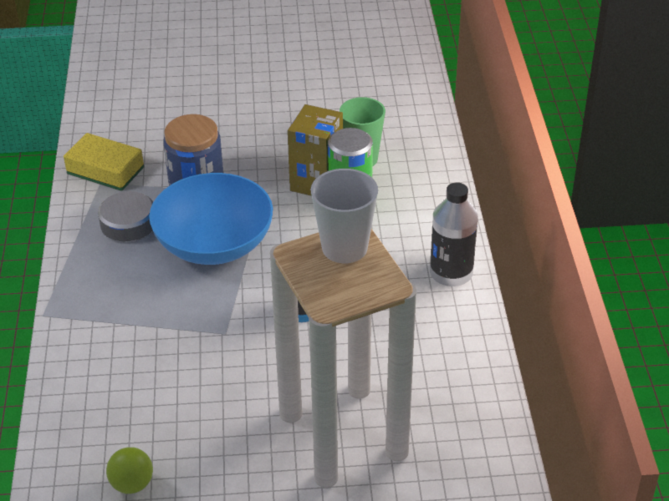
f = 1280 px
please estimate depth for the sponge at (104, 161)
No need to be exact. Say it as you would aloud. one hundred ninety-nine centimetres
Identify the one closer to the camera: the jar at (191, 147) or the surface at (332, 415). the surface at (332, 415)
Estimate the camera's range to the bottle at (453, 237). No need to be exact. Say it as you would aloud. one hundred seventy-seven centimetres
